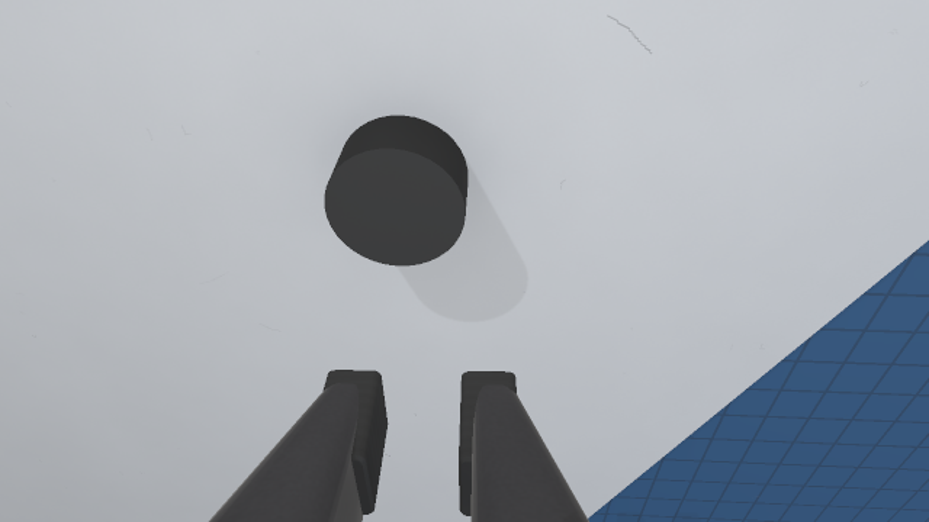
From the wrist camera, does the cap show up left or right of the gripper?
Left

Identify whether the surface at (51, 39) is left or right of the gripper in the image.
Left

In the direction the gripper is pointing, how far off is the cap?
64 mm

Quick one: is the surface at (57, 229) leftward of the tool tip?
Yes

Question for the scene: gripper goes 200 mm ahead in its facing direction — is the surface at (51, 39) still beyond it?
No

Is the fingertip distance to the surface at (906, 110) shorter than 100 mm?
No

